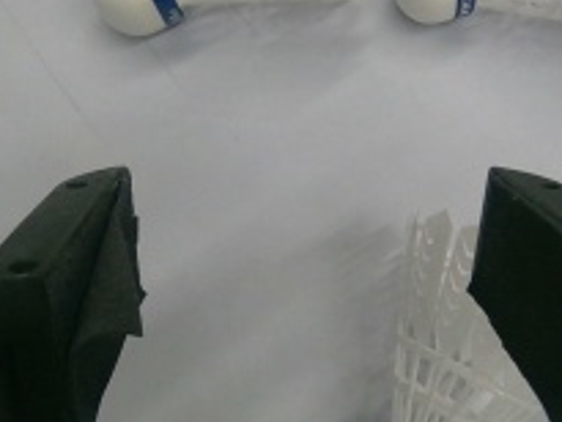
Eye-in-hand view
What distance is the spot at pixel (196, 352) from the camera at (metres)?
Somewhere near 0.165 metres.
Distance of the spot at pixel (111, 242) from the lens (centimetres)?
9.5 centimetres from the camera.
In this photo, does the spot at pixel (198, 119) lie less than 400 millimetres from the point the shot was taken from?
Yes
